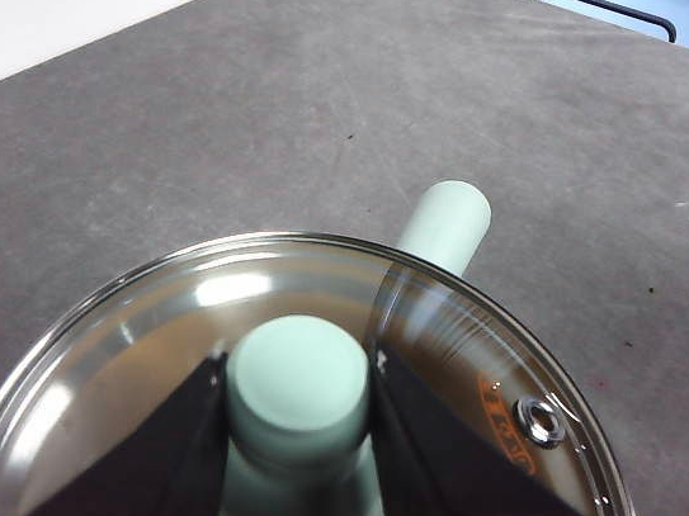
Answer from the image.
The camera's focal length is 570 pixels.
Input: Which is further into the scene, the lid at (x=136, y=367) or the grey bench at (x=263, y=99)? Answer in a sentence.
Output: Between the lid at (x=136, y=367) and the grey bench at (x=263, y=99), the object deeper in the scene is the grey bench.
Input: Seen from the camera, which is farther off, the small steam vent at (x=541, y=420) or the knob at (x=300, y=382)? Answer in a sentence.
Output: Looking at the small steam vent at (x=541, y=420) and the knob at (x=300, y=382), the one further back is the small steam vent.
Input: To grasp the small steam vent at (x=541, y=420), what opening width is needed? Answer in a sentence.
Output: Width-wise, the small steam vent at (x=541, y=420) comes in at 0.4 inches.
